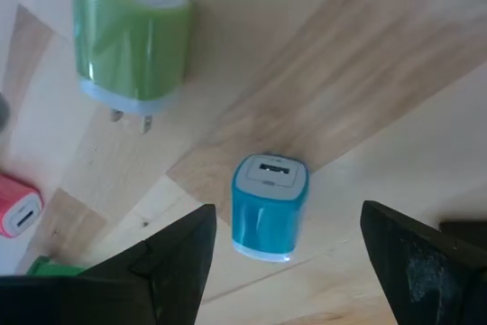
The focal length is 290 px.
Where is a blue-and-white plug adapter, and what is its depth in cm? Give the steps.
Location: (270, 188)
Edge pixels: (255, 259), (276, 156)
Apparent span = √((276 − 255)² + (259 − 156)²) = 105 px
Physical span ≈ 4.2 cm
Distance from the camera = focal length × physical span / apparent span = 290 × 4.2 / 105 = 11.6 cm
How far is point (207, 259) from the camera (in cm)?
9.5
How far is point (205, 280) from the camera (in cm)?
9.3
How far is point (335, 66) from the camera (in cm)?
9.8
